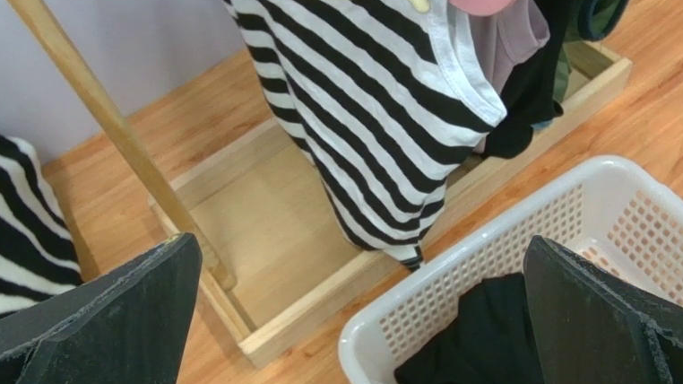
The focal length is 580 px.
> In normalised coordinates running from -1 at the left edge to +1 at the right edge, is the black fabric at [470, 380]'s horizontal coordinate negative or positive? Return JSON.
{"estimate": "positive"}
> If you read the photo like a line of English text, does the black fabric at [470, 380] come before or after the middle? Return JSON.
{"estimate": "after"}
